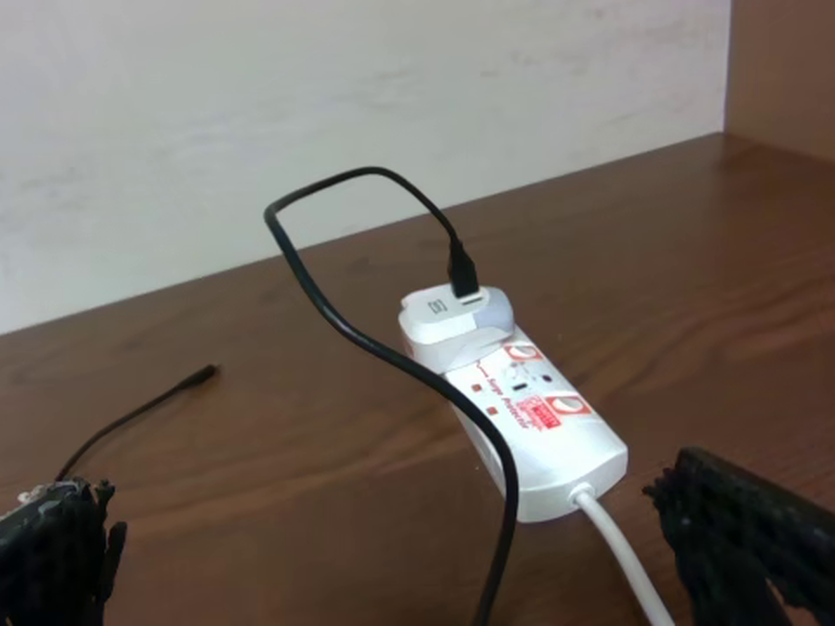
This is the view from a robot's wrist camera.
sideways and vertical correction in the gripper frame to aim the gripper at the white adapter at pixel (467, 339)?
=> The gripper should go 61 mm right and 88 mm down.
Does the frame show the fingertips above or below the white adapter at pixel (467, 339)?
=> In the frame, the fingertips are below the white adapter at pixel (467, 339).
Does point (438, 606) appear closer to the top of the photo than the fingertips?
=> No.
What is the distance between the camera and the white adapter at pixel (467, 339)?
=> Roughly 344 mm.
